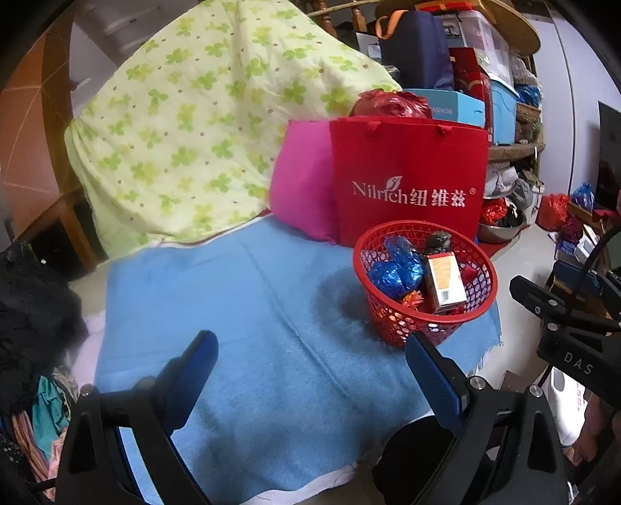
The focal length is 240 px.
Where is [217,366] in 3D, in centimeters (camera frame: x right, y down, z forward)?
(-17.6, 19.0, 39.8)

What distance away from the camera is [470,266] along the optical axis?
355mm

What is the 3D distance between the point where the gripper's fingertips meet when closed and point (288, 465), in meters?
0.275

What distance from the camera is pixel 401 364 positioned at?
13.92 inches

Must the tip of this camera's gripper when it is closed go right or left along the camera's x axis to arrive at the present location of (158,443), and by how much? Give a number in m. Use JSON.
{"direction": "left", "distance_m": 0.041}

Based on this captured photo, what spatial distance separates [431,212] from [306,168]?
1.199ft

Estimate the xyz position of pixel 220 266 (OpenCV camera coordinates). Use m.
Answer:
(-0.266, 0.000, 0.670)

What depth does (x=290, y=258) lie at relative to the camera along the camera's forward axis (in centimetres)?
63.3

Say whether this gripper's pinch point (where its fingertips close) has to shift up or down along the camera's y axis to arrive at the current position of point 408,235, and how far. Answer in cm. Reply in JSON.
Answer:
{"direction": "up", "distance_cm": 9.5}

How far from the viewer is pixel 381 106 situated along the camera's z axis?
50.8cm

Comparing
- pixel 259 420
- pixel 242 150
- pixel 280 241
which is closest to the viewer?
pixel 259 420

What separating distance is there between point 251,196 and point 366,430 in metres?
0.983

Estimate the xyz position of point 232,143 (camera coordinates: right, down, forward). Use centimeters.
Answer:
(-37.0, -58.1, 98.1)

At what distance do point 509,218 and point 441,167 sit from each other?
119.1cm

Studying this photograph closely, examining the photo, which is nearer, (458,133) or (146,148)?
(458,133)

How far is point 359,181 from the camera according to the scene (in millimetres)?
495

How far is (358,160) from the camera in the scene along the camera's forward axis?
0.462m

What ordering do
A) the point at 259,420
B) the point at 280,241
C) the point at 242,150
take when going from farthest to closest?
the point at 242,150 > the point at 280,241 > the point at 259,420

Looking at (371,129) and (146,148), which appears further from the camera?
(146,148)

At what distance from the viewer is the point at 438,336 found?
327 mm

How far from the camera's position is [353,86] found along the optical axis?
600 mm

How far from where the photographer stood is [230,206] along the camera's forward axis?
975mm

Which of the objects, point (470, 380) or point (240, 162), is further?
point (240, 162)

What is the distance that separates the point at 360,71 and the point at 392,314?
811mm

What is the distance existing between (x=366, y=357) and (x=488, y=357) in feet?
1.029

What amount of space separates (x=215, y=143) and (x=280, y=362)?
1.015 m

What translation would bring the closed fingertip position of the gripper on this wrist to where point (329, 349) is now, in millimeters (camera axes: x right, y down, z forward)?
(33, 108, 264)
